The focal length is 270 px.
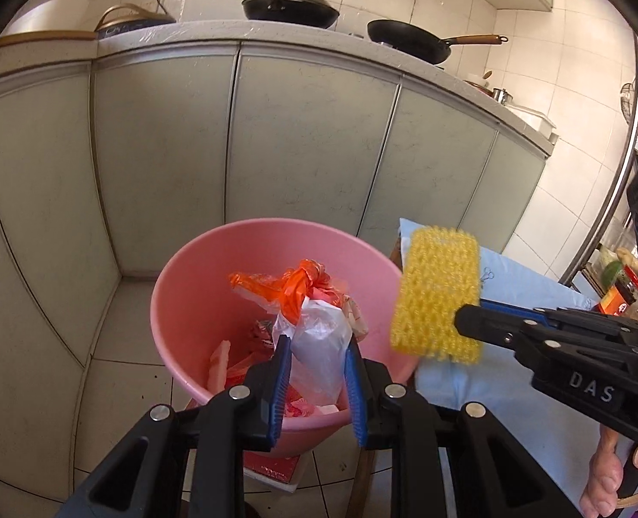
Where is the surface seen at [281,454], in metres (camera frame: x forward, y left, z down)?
(0.249, 0.044, 0.230)

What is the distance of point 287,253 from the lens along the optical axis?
30.8 cm

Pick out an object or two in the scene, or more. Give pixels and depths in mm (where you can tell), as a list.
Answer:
- pink bucket [182,294]: 213 mm
- stone counter [277,31]

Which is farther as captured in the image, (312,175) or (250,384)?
(312,175)

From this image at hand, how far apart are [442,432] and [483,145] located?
2.990 feet

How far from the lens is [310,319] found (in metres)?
0.107

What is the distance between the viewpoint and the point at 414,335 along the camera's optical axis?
0.133 m

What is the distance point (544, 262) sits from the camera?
81.4cm

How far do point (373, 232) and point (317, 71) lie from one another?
51.3cm

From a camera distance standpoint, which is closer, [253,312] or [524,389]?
[524,389]

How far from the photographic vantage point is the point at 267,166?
638mm

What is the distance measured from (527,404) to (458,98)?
0.759 metres

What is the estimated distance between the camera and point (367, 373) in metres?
0.087

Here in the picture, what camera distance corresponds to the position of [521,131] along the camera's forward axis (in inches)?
25.72

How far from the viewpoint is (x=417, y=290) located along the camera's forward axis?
0.467 feet

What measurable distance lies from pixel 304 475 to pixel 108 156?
910 mm

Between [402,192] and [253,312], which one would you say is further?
[402,192]

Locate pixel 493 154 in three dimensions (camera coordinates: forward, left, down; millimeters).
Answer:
(714, -592, -367)
